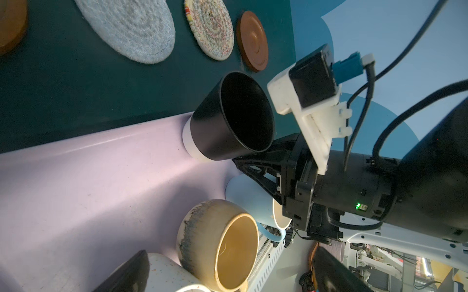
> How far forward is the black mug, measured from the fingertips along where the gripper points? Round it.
0.10 m.
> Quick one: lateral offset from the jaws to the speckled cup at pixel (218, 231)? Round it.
Left 0.01 m.
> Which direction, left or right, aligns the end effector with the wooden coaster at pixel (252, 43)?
Right.
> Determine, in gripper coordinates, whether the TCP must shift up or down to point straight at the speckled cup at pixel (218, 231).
Down.
